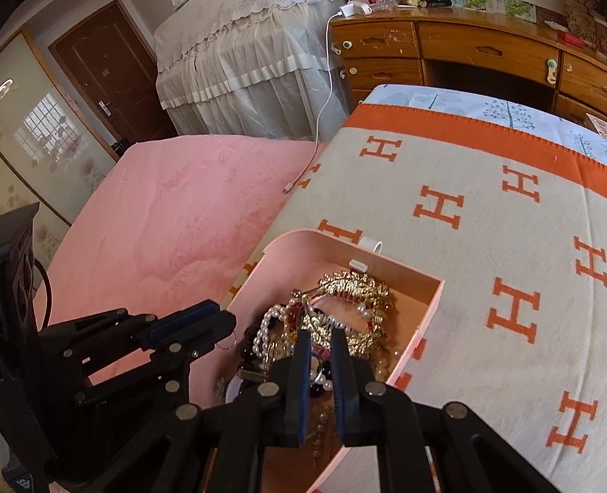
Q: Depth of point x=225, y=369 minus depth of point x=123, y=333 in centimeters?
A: ~7.9 centimetres
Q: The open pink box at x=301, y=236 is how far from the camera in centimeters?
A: ~21.0 centimetres
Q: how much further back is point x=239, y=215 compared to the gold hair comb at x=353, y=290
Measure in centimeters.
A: ~33.4 centimetres
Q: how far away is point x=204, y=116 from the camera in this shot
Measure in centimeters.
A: ~150.2 centimetres
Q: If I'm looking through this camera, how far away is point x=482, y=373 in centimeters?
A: ~14.1 centimetres
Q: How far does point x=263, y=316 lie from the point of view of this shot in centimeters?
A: ~22.6 centimetres
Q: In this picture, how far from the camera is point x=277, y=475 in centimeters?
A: ~14.5 centimetres
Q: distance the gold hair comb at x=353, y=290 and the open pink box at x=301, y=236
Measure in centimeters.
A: ~5.9 centimetres
